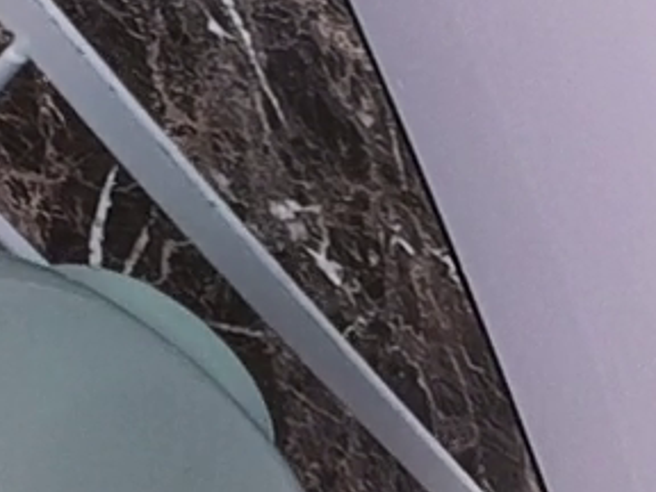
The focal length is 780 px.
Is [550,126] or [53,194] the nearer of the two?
[53,194]

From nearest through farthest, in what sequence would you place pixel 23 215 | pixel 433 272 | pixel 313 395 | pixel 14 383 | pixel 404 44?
pixel 14 383 < pixel 23 215 < pixel 313 395 < pixel 433 272 < pixel 404 44

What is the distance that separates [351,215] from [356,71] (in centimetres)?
7.7

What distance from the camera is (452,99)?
0.390 m

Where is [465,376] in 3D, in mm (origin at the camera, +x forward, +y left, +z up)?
(356, -64, -61)

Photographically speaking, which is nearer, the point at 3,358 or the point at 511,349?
the point at 3,358

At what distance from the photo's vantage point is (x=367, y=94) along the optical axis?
36.3 centimetres

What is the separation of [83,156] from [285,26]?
0.131m

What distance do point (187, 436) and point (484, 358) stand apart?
1.022 feet

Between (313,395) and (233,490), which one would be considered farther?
(313,395)

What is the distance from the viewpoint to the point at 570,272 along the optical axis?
0.378 m

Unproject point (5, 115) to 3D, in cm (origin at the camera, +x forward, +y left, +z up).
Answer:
(22.1, 9.8, 4.0)

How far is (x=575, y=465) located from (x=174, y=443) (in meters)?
0.376

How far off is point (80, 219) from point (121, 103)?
136 millimetres

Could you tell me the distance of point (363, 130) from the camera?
13.88 inches

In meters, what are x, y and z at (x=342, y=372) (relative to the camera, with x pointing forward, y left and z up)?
(0.126, -0.002, -0.021)

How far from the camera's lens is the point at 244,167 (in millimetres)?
290

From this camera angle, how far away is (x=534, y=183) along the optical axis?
377mm

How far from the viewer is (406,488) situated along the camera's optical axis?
11.99 inches

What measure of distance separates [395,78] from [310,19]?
0.074 m

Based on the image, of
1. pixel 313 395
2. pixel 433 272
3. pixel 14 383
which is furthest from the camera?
pixel 433 272

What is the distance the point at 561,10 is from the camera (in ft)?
1.132

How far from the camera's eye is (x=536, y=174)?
0.376 metres
